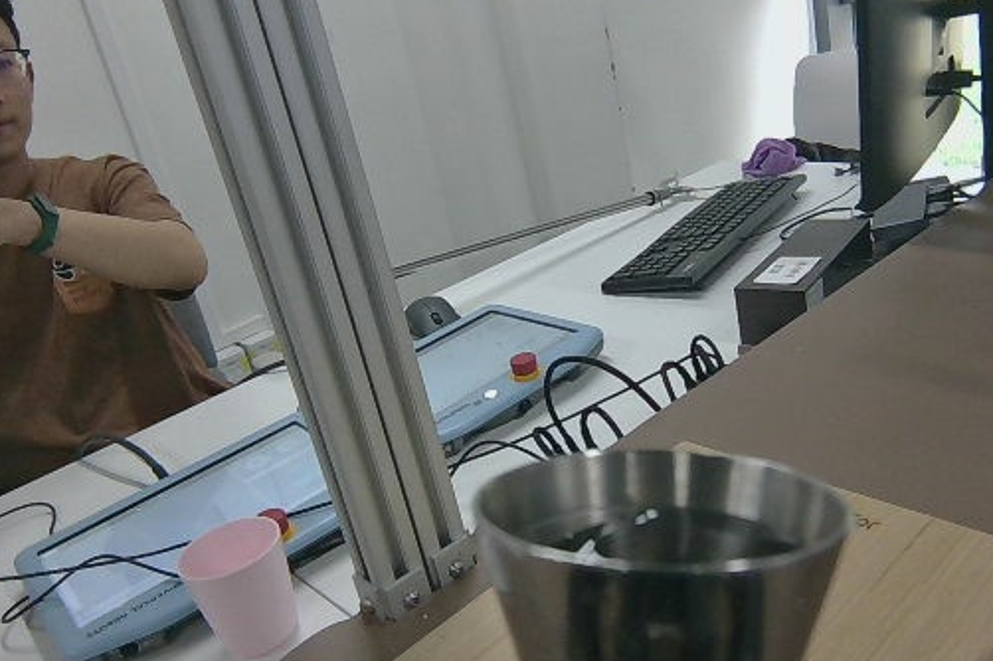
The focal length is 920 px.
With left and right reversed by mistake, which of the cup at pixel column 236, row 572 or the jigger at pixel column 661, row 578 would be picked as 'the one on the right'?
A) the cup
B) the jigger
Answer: A) the cup
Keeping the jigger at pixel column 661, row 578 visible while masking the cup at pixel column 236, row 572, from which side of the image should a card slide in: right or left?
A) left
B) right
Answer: A) left
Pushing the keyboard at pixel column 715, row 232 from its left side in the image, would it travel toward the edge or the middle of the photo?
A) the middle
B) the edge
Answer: B) the edge
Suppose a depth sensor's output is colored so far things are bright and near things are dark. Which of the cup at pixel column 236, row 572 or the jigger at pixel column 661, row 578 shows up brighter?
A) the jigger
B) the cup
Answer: B) the cup
